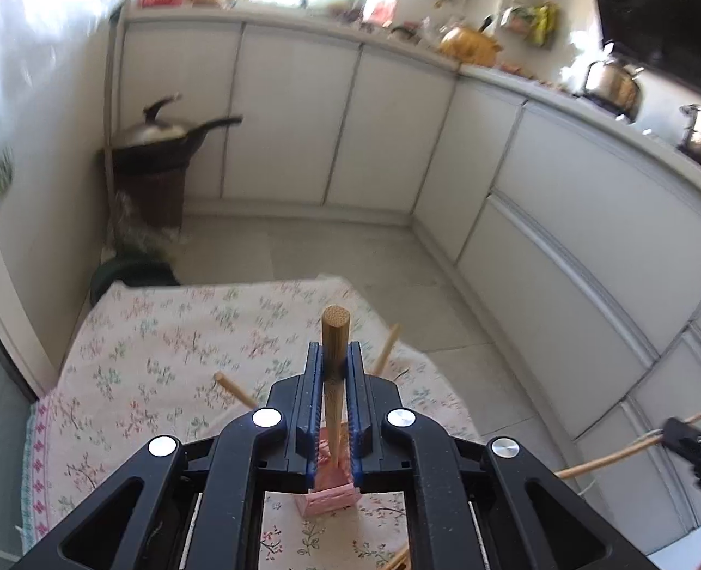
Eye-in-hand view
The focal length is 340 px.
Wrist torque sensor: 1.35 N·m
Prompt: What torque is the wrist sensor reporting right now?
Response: The wrist sensor is reporting 1.35 N·m.

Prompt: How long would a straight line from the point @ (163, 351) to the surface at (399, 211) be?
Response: Roughly 46.9 in.

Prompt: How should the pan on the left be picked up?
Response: By its long dark handle.

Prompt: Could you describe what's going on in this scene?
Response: A black two-fingered gripper is holding a wooden stick upright over a table with a floral cloth, with a small pink container just below it. Behind the table is a kitchen with pale cabinets, a long countertop with pots on it, and a dark lidded pan on the left.

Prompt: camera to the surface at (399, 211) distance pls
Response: Roughly 56.2 in.

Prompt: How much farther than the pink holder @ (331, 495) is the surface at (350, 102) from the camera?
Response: Roughly 31.0 in.

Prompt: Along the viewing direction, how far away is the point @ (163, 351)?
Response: Roughly 16.6 in.

